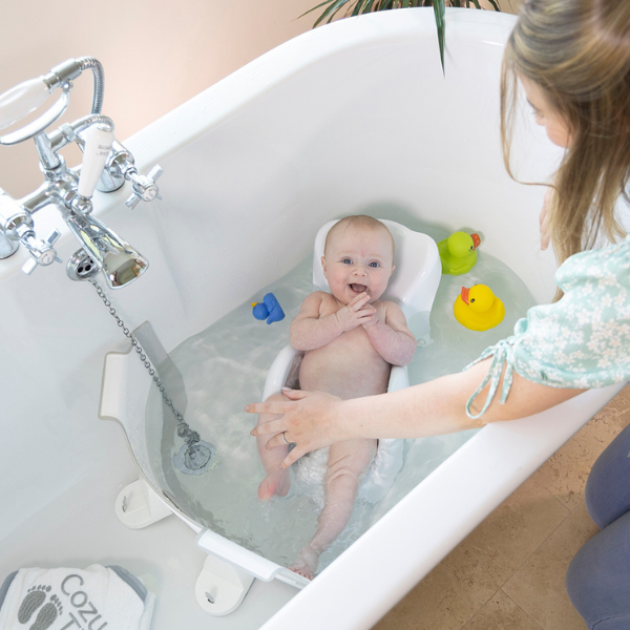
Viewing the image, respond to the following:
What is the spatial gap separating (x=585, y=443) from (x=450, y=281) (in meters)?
0.53

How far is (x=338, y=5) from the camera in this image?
1522 mm

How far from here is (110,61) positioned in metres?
1.55

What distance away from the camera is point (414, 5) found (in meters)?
1.56

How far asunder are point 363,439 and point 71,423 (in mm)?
625

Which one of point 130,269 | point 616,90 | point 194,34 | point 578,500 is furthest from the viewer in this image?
point 194,34

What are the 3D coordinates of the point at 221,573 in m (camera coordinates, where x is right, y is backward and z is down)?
(-0.19, -1.16, 0.51)

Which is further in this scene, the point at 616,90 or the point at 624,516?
the point at 624,516

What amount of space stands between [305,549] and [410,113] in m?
1.02

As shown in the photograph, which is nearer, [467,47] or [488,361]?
[488,361]

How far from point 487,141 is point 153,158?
781 millimetres

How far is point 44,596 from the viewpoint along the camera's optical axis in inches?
45.2

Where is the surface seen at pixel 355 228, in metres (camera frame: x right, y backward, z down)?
(0.09, -1.36, -0.20)

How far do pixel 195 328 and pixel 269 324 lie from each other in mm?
185

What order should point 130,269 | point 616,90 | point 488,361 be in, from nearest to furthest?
point 616,90, point 488,361, point 130,269

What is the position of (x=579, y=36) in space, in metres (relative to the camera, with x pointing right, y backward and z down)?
(0.25, -0.55, -0.26)

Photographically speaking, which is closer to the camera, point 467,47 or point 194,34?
point 467,47

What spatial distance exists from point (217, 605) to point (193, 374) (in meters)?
0.51

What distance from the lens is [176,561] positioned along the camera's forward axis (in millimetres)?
1208

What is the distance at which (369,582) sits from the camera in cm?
69

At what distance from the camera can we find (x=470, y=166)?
4.81 ft

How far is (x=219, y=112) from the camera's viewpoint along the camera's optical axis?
1207 millimetres

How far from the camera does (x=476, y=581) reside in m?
1.29
